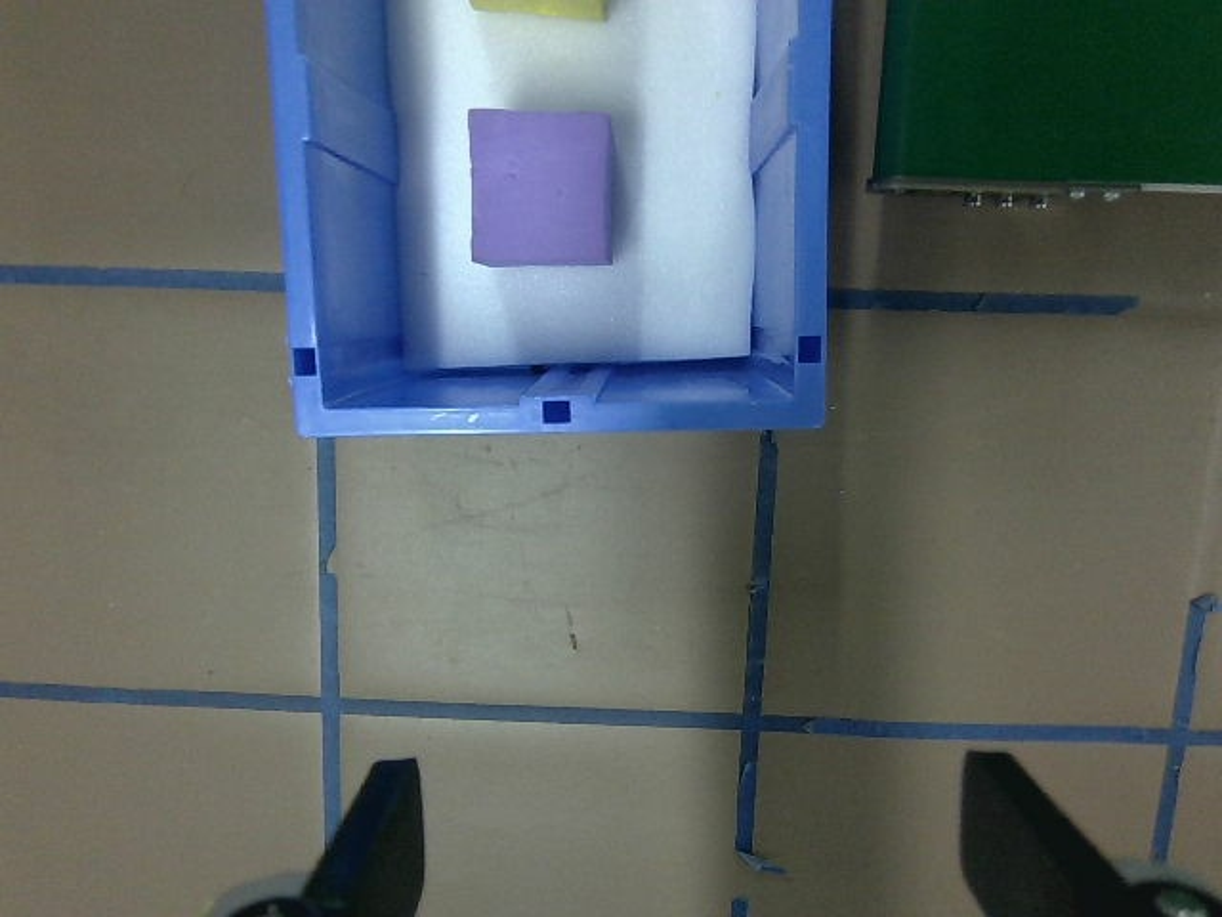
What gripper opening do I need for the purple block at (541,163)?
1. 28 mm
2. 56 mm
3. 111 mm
2
